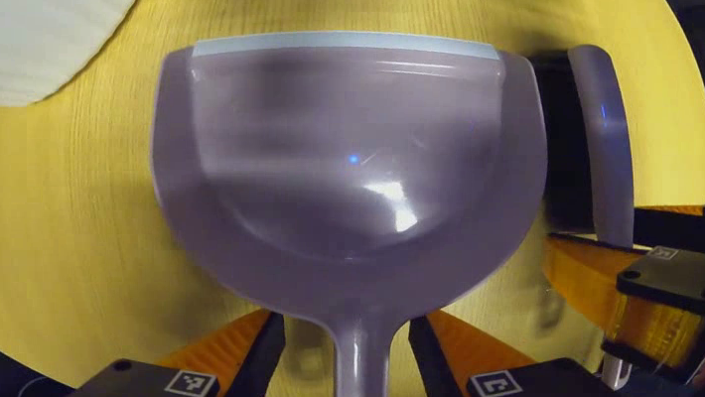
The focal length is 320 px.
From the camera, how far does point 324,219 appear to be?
0.518 ft

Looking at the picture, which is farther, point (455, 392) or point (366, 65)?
point (366, 65)

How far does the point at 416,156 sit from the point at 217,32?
16.3 cm

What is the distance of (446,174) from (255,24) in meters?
0.167

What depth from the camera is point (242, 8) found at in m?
0.173

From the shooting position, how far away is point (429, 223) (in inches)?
6.25

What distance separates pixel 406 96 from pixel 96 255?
24.5cm

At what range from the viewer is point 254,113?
0.512 feet

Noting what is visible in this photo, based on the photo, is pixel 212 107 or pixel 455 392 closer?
pixel 455 392

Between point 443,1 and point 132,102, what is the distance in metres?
0.244

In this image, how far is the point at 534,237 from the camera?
0.208 m

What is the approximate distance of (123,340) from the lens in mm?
180

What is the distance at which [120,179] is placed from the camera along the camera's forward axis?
0.173 meters

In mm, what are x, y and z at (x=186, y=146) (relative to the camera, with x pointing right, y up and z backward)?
(-88, 31, -148)

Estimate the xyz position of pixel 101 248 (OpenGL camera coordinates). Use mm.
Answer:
(-183, -42, -173)

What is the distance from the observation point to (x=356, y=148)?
0.160m

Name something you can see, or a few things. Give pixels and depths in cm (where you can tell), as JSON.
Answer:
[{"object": "yellow wooden table", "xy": [37, 234]}, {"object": "pale lilac dustpan", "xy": [345, 165], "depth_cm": 16.0}, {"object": "white ribbed bin", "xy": [17, 26]}]
